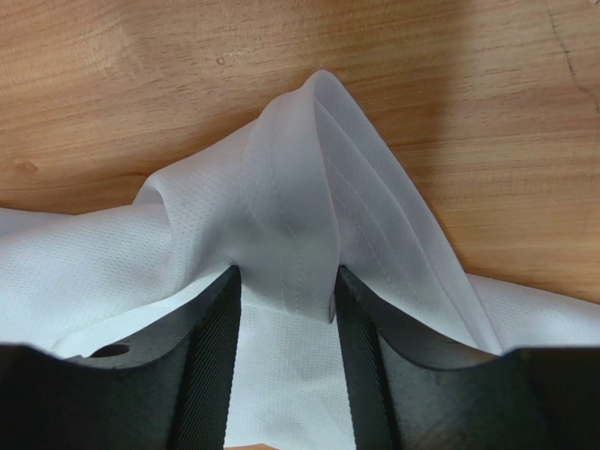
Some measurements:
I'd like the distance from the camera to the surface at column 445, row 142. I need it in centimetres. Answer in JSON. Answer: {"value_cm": 11.7}
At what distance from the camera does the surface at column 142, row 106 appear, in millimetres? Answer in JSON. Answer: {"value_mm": 128}
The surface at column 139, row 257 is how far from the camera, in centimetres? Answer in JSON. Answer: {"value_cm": 13.5}
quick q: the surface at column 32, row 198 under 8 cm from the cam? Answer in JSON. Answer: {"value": false}
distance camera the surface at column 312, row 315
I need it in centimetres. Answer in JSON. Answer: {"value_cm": 14.9}
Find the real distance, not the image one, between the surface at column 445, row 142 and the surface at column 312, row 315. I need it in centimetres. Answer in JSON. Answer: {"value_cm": 7.5}
